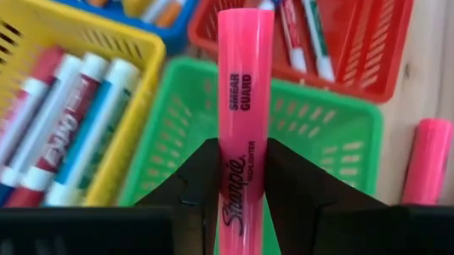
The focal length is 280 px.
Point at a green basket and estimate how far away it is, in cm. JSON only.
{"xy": [326, 123], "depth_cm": 15.8}
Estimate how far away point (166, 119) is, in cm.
15.2
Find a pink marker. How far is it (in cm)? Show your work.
Position in the image: (245, 24)
Opposite edges: (218, 131), (267, 131)
Size in pixels = 267 - 218 = 49 px
Actual size ~ 1.6 cm
Depth = focal length * actual size / size in pixels = 280 * 1.6 / 49 = 9.1 cm
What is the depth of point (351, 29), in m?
0.21
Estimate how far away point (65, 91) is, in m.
0.18
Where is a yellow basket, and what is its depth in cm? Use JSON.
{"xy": [27, 24], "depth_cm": 18.0}
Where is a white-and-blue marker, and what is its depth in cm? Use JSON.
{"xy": [64, 195], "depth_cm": 15.2}
